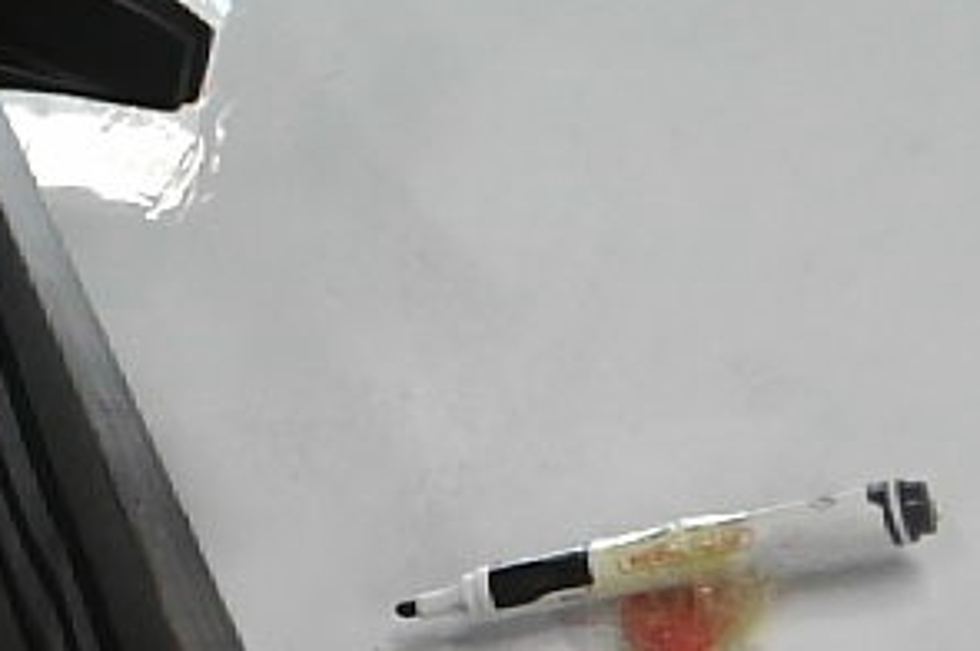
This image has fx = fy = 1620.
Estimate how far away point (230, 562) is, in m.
0.498
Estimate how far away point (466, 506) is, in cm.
46.9
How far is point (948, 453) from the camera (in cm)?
40.3
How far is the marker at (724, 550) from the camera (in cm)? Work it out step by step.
Physical span ≈ 13.9 cm
Edge pixels: (396, 611), (935, 511)
Span in pixels = √((935 - 396)² + (611 - 511)²) = 548 px
Distance from the camera = focal length · physical span / span in pixels = 1620 · 13.9 / 548 = 41.1 cm
